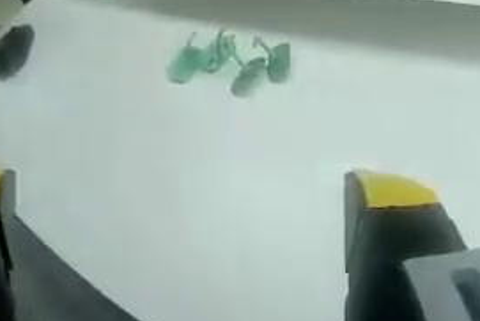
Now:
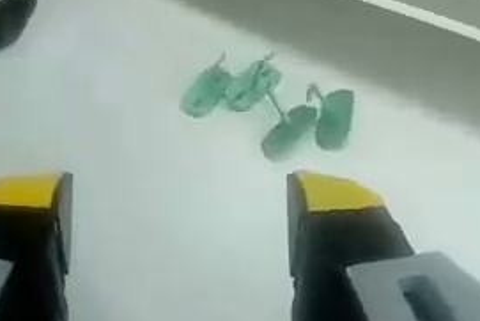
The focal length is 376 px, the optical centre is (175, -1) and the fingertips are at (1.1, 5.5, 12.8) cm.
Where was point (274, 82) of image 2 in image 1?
[233, 47]
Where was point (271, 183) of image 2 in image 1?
[243, 114]
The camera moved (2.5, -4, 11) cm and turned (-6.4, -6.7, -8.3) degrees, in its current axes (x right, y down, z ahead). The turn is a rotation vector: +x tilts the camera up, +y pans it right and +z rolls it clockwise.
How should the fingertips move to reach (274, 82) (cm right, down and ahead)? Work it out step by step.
In image 1: (233, 47)
Lens distortion: small
With the camera's turn undone = (233, 47) rotated by (6.4, 6.7, 8.3) degrees = (273, 17)
Disparity in y = 17 - 82 = -65 px
Pixels from centre = 17 - (-1) = 18 px
Depth = (focal length × move down - pixels from centre × move ahead) / disparity = (376 × (-4) - 18 × 11) / (-65) = (-1504 - 198) / (-65) = -1702 / (-65) = 26.2 cm
Right of the camera ≈ 7.2 cm
Down from the camera ≈ 6.1 cm
From the fingertips = (right, down, depth) - fingertips = (7.2, 6.1, 26.2) - (1.1, 5.5, 12.8) = (6.1, 0.6, 13.4) cm
If I closed now, would that point be between the fingertips? no
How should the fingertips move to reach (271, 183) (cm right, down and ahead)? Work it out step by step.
In image 1: (243, 114)
Lens distortion: too large to triangulate
Estimated depth ≈ 20.9 cm
Right of the camera ≈ 6.0 cm
Down from the camera ≈ 11.5 cm
From the fingertips = (right, down, depth) - fingertips = (6.0, 11.5, 20.9) - (1.1, 5.5, 12.8) = (4.9, 6.0, 8.1) cm
If I closed now, would that point be between the fingertips? no
